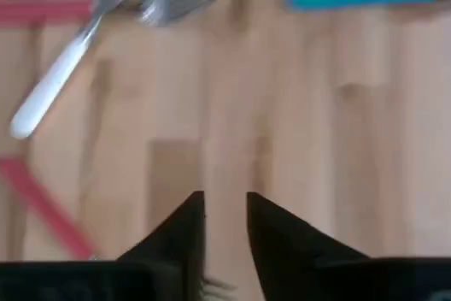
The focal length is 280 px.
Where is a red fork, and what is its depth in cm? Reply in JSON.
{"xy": [43, 209], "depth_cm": 19.9}
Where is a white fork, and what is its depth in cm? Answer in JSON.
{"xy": [51, 81], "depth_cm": 20.6}
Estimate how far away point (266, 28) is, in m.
0.213
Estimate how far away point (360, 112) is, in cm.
20.3
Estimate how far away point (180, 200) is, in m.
0.198
